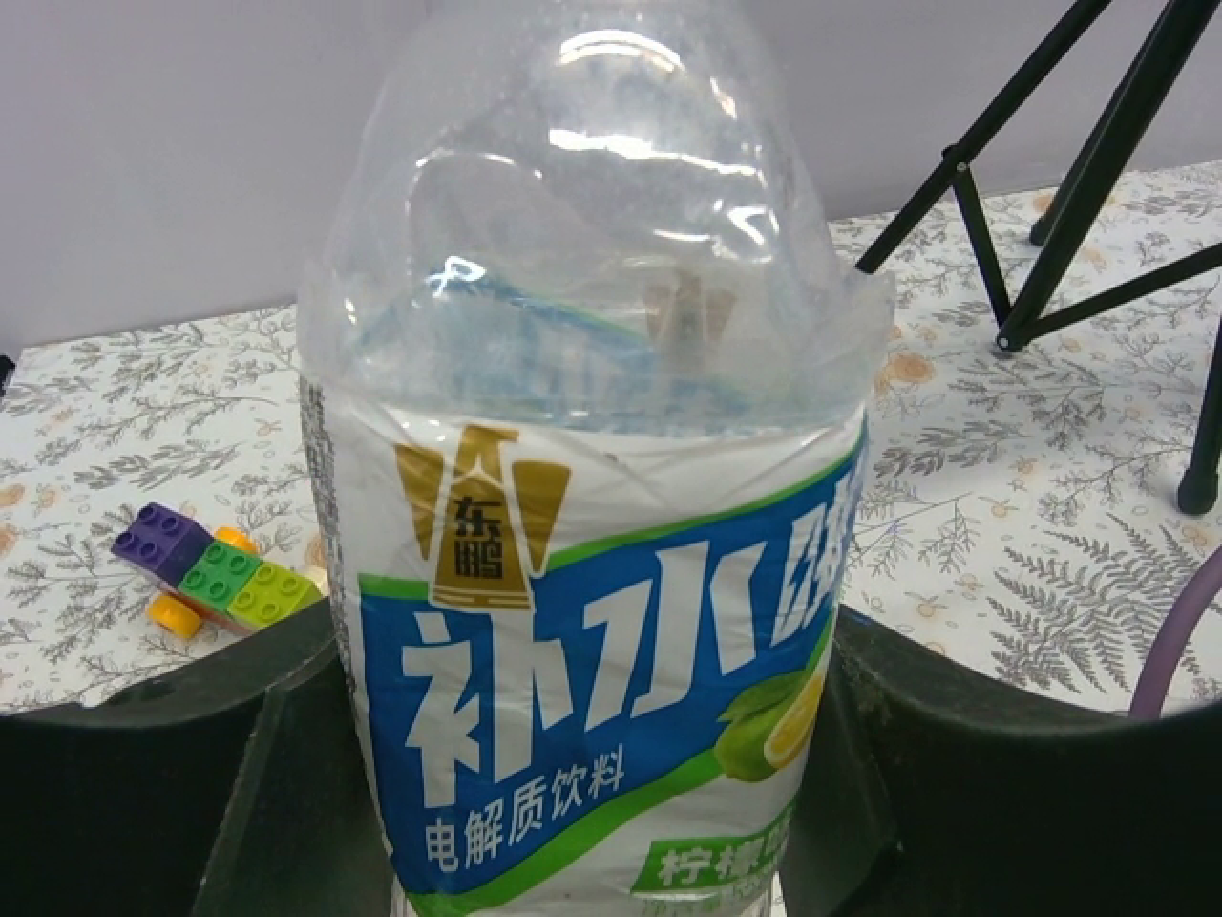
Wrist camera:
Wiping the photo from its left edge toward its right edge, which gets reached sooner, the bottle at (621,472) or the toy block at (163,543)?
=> The toy block.
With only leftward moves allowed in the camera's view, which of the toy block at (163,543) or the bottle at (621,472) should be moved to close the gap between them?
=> The bottle.
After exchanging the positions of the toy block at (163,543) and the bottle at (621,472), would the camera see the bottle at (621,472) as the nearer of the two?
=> No.
